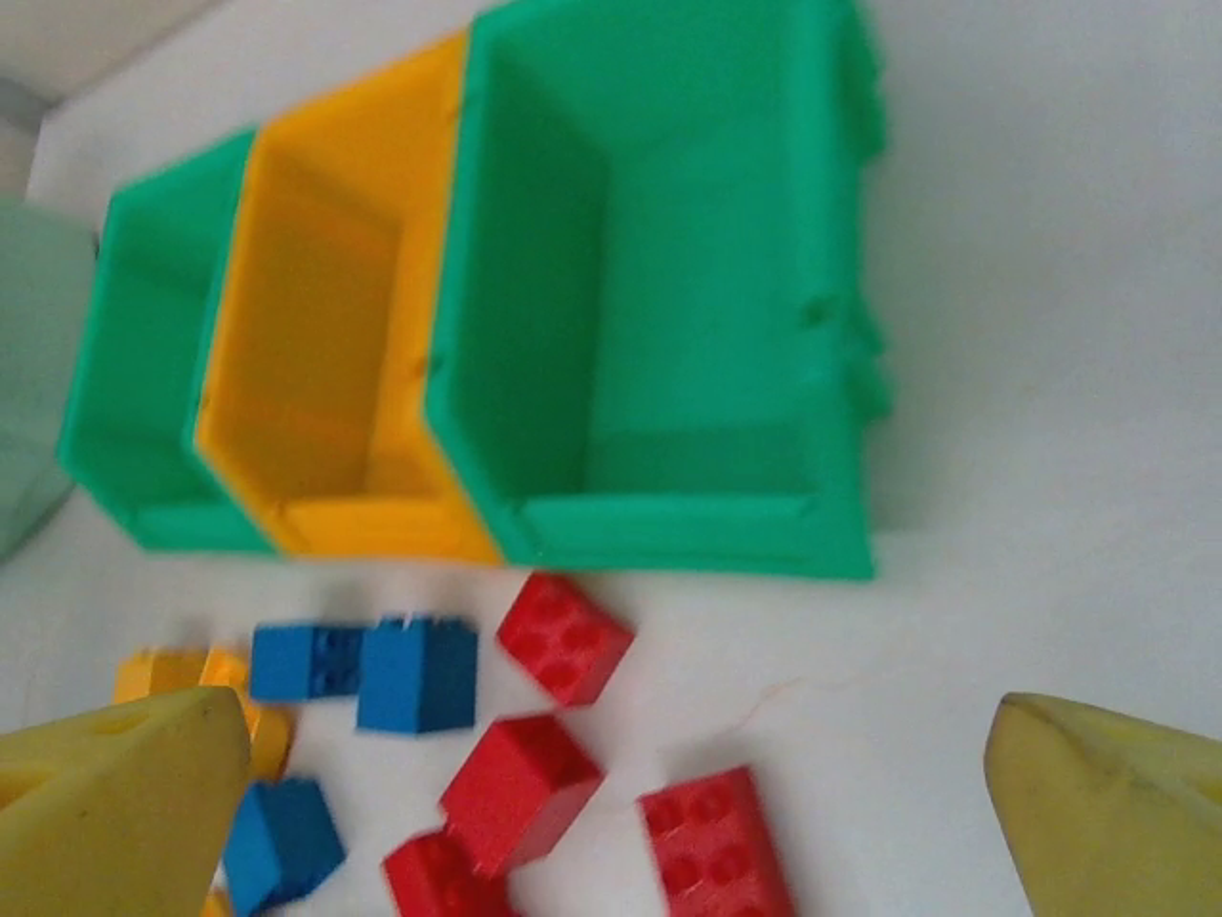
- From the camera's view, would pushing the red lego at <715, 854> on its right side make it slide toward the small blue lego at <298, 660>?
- Yes
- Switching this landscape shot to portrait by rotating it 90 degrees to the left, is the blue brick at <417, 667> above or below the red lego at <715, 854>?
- Below
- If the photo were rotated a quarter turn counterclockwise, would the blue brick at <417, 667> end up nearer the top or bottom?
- Bottom
